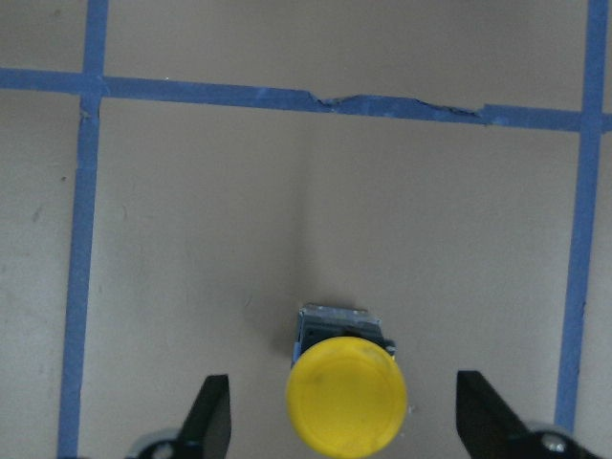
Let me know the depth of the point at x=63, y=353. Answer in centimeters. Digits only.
21.7
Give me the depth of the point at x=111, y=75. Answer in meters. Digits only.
0.212
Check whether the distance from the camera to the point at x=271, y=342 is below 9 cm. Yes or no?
No
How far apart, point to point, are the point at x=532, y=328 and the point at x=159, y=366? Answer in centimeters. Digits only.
18.1
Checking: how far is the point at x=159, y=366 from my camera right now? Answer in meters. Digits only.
0.216
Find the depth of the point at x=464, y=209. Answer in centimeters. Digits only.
21.1
